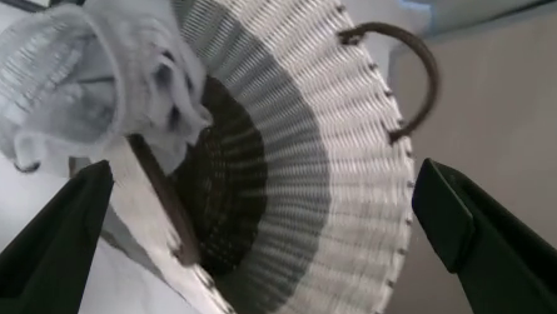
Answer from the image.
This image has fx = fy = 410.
the spot at pixel (224,85) vs the spot at pixel (401,203) closest:
The spot at pixel (401,203)
the spot at pixel (388,197) distance from lens:
535 millimetres
camera range to the spot at pixel (458,70):
1135 millimetres
dist the spot at pixel (438,129) to the spot at pixel (401,203):
685 millimetres
